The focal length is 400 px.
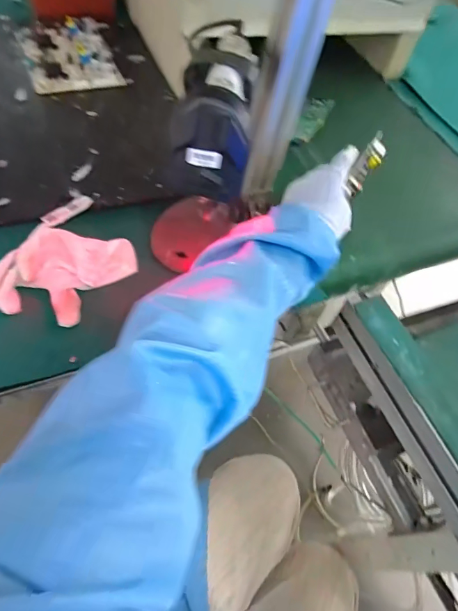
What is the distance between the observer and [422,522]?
0.460 m

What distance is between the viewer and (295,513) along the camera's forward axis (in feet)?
2.007

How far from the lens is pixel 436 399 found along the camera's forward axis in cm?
40.3

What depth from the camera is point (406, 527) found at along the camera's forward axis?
0.482 metres

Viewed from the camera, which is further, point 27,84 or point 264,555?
point 27,84

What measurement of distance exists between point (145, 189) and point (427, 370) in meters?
0.400

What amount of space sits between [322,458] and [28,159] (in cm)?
101.4

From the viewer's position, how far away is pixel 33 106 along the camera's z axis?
598 millimetres

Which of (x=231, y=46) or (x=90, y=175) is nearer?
(x=231, y=46)

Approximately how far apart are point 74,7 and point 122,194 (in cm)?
49.7

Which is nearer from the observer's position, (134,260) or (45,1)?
(134,260)

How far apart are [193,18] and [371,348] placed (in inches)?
20.27

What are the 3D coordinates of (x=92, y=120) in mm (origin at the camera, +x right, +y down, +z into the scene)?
(-205, -278, 594)

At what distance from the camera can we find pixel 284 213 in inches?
15.51

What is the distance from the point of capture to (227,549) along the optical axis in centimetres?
51.9

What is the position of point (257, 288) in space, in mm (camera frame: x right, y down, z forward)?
(23, -14, 327)

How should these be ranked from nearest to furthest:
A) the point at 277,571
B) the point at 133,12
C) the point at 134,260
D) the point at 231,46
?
the point at 231,46 < the point at 134,260 < the point at 277,571 < the point at 133,12

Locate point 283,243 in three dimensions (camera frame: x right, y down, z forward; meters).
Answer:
(0.052, -0.058, 0.375)

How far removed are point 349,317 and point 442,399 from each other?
127 mm

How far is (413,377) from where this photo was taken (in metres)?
0.408

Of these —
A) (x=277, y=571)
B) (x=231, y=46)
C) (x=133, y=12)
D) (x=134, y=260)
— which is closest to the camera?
(x=231, y=46)

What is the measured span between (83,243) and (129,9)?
63.7cm

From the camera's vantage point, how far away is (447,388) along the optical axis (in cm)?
41.0
